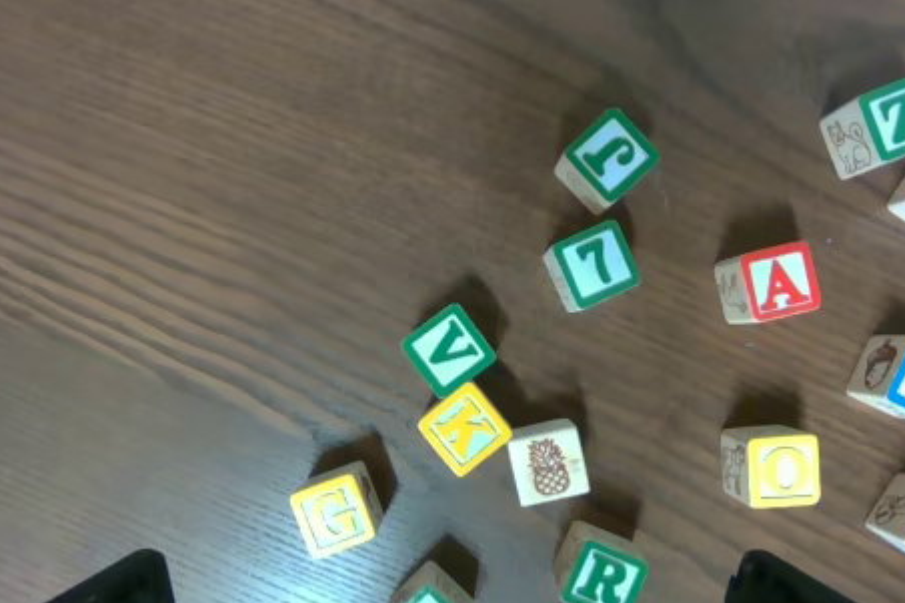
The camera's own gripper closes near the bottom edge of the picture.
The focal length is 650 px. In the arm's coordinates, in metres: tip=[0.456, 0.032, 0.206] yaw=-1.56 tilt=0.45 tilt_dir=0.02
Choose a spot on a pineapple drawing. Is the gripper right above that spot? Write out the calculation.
Pineapple drawing: pixel (549, 469)
Where the gripper would land: (442, 438)
Offset right in the image ≈ 0.046 m
Offset up in the image ≈ -0.012 m
Image right, in the arm's axes = (cos(yaw), sin(yaw)) = (cos(-1.56), sin(-1.56)) = (0.011, -1.000)
Image up, in the arm's axes = (-sin(yaw), cos(yaw)) = (1.000, 0.011)
Move = offset right × image right + offset up × image up = 0.046 × (0.011, -1.000) + (-0.012) × (1.000, 0.011) = (-0.011, -0.046) m
Target = tip + move = (0.456, 0.032) + (-0.011, -0.046) = (0.445, -0.014) m
Distance to move = √((-0.011)² + (-0.046)²) = 0.047 m
Lined up (within 0.02 m)? 0.047 ≥ 0.02, so no
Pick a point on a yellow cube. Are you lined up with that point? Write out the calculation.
Yellow cube: pixel (465, 429)
Where the gripper would land: (442, 438)
Offset right in the image ≈ 0.010 m
Offset up in the image ≈ 0.004 m
Image right, in the arm's axes = (cos(yaw), sin(yaw)) = (cos(-1.56), sin(-1.56)) = (0.011, -1.000)
Image up, in the arm's axes = (-sin(yaw), cos(yaw)) = (1.000, 0.011)
Move = offset right × image right + offset up × image up = 0.010 × (0.011, -1.000) + 0.004 × (1.000, 0.011) = (0.004, -0.010) m
Target = tip + move = (0.456, 0.032) + (0.004, -0.010) = (0.460, 0.022) m
Distance to move = √(0.004² + (-0.010)²) = 0.011 m
Lined up (within 0.02 m)? 0.011 < 0.02, so yes
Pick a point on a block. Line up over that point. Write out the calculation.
Block: pixel (611, 157)
Where the gripper would land: (442, 438)
Offset right in the image ≈ 0.069 m
Offset up in the image ≈ 0.118 m
Image right, in the arm's axes = (cos(yaw), sin(yaw)) = (cos(-1.56), sin(-1.56)) = (0.011, -1.000)
Image up, in the arm's axes = (-sin(yaw), cos(yaw)) = (1.000, 0.011)
Move = offset right × image right + offset up × image up = 0.069 × (0.011, -1.000) + 0.118 × (1.000, 0.011) = (0.119, -0.068) m
Target = tip + move = (0.456, 0.032) + (0.119, -0.068) = (0.575, -0.036) m
Distance to move = √(0.119² + (-0.068)²) = 0.137 m
Lined up already (within 0.02 m)? 0.137 ≥ 0.02, so no
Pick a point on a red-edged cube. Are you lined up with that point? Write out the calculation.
Red-edged cube: pixel (767, 279)
Where the gripper would land: (442, 438)
Offset right in the image ≈ 0.136 m
Offset up in the image ≈ 0.069 m
Image right, in the arm's axes = (cos(yaw), sin(yaw)) = (cos(-1.56), sin(-1.56)) = (0.011, -1.000)
Image up, in the arm's axes = (-sin(yaw), cos(yaw)) = (1.000, 0.011)
Move = offset right × image right + offset up × image up = 0.136 × (0.011, -1.000) + 0.069 × (1.000, 0.011) = (0.070, -0.135) m
Target = tip + move = (0.456, 0.032) + (0.070, -0.135) = (0.526, -0.103) m
Distance to move = √(0.070² + (-0.135)²) = 0.152 m
Lined up (within 0.02 m)? 0.152 ≥ 0.02, so no
